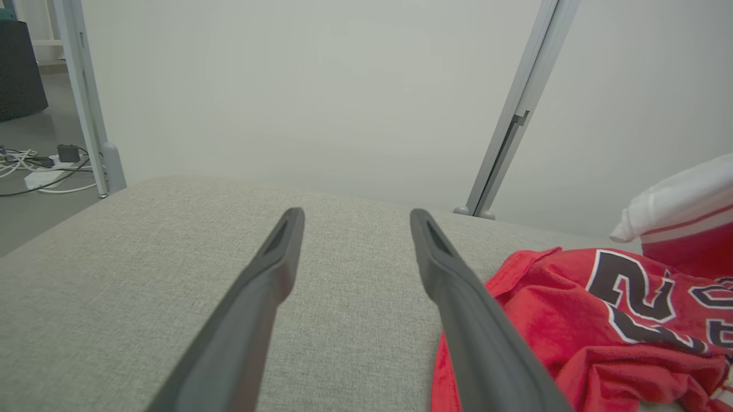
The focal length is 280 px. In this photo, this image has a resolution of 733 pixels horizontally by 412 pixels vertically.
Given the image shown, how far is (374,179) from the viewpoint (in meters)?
0.716

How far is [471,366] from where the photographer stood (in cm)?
5.8

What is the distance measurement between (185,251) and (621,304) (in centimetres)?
37.7

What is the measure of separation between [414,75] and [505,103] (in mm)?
209

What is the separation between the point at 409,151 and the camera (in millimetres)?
675

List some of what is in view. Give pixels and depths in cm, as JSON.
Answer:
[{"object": "garment", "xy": [618, 309], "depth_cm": 20.7}]

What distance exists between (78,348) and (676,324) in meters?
0.421

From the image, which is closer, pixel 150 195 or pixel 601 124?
pixel 150 195

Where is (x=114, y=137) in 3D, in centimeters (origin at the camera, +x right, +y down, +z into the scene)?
(-66.4, -16.6, 70.8)

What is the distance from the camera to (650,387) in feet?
0.580

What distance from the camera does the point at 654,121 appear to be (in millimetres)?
600

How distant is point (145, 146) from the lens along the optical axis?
715 millimetres

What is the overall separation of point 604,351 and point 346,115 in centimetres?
58.8

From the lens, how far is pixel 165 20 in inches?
22.62

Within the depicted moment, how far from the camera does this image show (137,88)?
64.7 centimetres

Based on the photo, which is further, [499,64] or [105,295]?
[499,64]

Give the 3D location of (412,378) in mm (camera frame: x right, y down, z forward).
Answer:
(30, 122, 189)

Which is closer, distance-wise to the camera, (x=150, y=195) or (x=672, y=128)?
(x=150, y=195)
